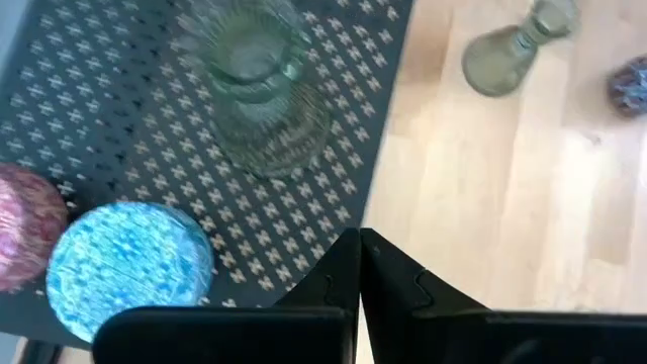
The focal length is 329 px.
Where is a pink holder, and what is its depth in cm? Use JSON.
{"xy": [27, 228], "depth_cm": 14.3}
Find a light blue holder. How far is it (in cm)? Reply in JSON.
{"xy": [129, 265], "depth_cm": 14.1}
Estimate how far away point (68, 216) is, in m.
0.177
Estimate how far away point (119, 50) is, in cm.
19.1
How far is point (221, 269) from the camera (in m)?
0.182
